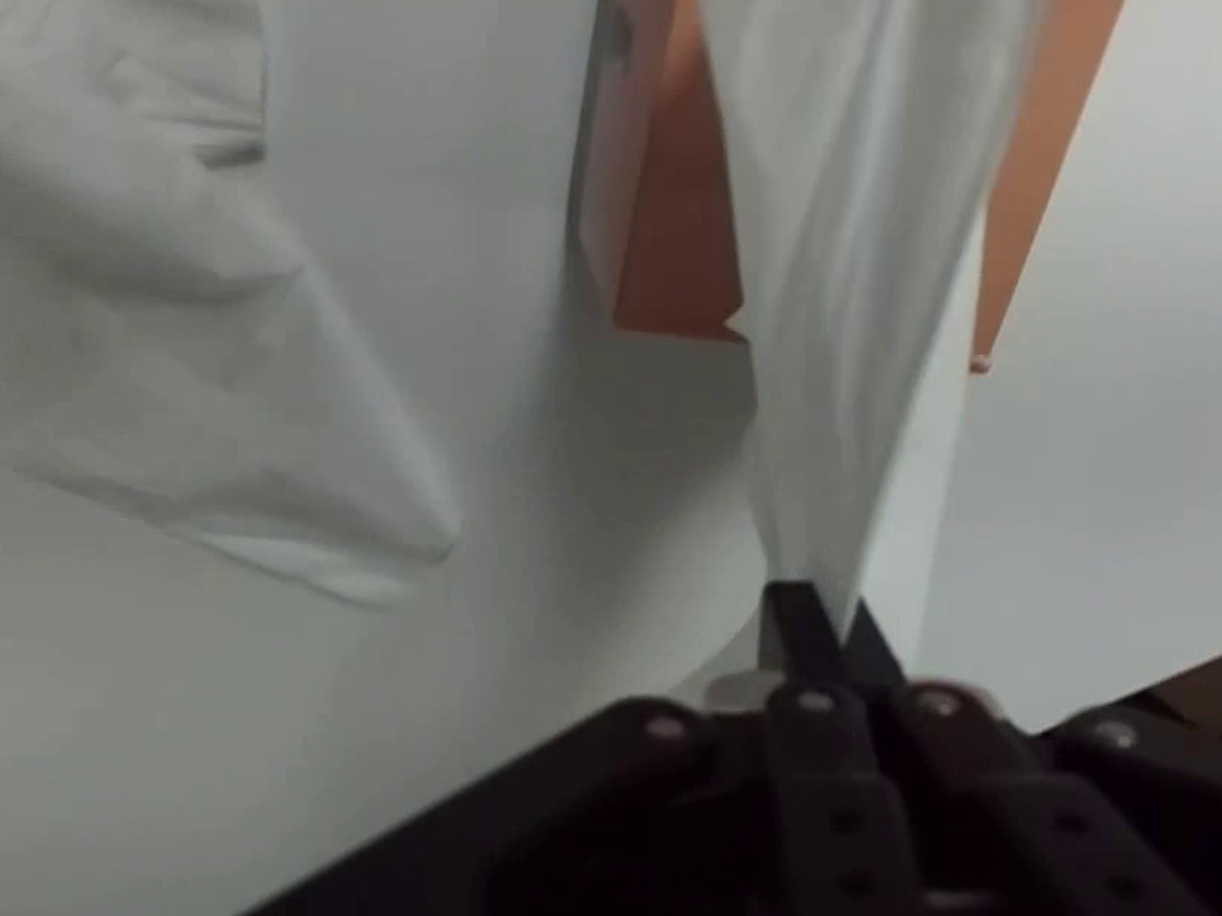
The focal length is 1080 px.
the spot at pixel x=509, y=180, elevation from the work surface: 0 mm.
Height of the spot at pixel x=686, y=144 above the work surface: 124 mm.
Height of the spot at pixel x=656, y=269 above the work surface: 123 mm.
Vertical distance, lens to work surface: 404 mm.
